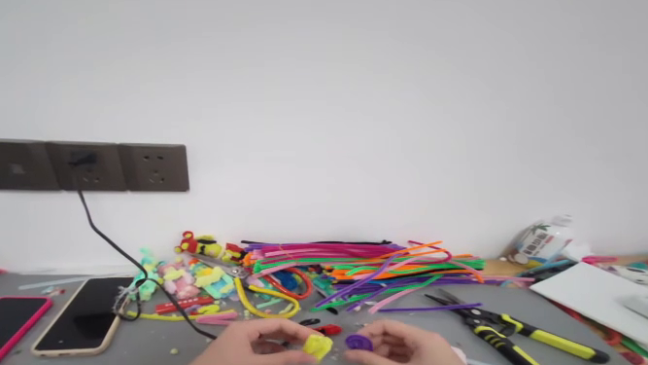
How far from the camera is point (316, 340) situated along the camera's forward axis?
234 mm

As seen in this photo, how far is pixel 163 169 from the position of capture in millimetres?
398

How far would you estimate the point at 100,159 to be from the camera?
366 millimetres

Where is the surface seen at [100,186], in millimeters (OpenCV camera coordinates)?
(-306, 1, 376)

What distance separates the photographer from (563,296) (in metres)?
0.526

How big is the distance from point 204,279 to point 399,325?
26.8 centimetres

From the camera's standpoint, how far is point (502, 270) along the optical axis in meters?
0.656

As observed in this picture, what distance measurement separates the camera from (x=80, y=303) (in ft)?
1.583

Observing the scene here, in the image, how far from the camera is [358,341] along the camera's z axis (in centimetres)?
26.4

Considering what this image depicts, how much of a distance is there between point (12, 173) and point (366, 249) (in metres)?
0.524

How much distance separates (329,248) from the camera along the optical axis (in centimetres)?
46.6

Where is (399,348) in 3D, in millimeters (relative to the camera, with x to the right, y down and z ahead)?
(76, 215, 278)

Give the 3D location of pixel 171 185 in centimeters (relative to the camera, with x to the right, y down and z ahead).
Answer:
(-21.4, 0.3, 40.6)

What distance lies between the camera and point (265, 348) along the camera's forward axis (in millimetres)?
276
